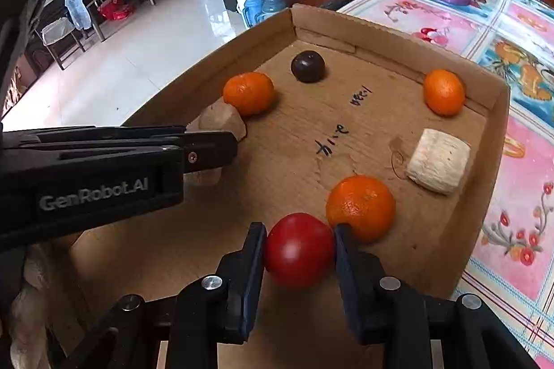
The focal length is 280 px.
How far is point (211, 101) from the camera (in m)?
0.214
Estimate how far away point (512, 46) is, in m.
0.229
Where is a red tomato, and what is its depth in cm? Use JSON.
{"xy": [299, 252], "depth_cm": 10.0}
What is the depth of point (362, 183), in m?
0.127
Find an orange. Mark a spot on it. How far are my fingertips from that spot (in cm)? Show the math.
Where the fingertips would meet: pixel (299, 234), depth ≈ 12.9 cm
Orange: pixel (359, 202), depth ≈ 12.3 cm
Forward = object depth - fingertip depth = 12.3 - 12.9 = -0.6 cm
Right of the fingertips ≈ 2.8 cm
Down from the fingertips ≈ -1.7 cm
Distance = √(forward² + right² + down²) = √((-0.6)² + 2.8² + (-1.7)²) = 3.3 cm
